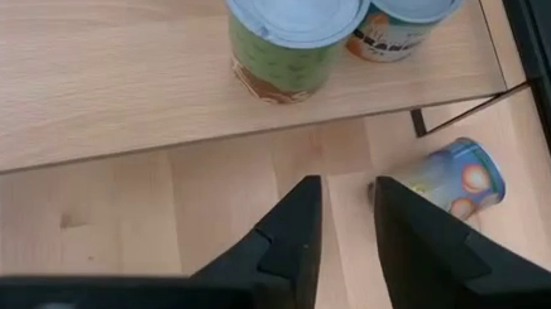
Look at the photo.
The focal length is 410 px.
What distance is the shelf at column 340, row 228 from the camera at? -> about 38.4 centimetres
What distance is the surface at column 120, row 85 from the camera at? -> about 24.2 centimetres
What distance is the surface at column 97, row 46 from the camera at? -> about 24.4 centimetres
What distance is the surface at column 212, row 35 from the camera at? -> about 25.1 centimetres
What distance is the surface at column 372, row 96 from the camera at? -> about 25.2 centimetres
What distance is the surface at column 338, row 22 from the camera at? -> about 17.2 centimetres
